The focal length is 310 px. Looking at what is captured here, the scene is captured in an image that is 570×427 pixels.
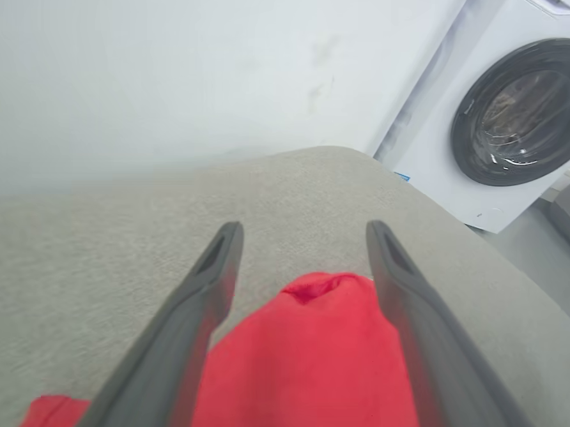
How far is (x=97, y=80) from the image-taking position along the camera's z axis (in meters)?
0.391

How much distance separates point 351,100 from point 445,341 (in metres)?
0.747

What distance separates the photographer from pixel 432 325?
6.4cm

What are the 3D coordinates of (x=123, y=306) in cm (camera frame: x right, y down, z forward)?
(-10.6, 6.1, 21.3)

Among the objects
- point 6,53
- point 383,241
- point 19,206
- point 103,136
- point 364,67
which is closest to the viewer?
point 383,241

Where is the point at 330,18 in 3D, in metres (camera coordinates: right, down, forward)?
(0.081, -0.350, 0.542)

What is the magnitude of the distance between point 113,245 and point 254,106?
392mm

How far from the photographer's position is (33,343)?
181 millimetres

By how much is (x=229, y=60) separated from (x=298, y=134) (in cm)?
24.6

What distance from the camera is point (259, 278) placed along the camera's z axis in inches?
10.50

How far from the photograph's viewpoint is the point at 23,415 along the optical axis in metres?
0.155

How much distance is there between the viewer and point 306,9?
0.502m

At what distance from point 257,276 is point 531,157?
3.339ft

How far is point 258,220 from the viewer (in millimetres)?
326

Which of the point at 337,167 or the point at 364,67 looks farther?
the point at 364,67

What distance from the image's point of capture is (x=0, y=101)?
0.347 m

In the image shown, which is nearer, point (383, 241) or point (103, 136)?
point (383, 241)

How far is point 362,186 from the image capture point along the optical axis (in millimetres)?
476

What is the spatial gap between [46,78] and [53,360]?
1.070 feet

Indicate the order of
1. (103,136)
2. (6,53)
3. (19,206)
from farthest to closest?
(103,136) > (6,53) > (19,206)

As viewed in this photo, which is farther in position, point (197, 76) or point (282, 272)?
point (197, 76)

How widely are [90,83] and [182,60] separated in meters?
0.118

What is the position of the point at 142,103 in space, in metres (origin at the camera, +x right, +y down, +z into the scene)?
(-0.196, -0.152, 0.444)
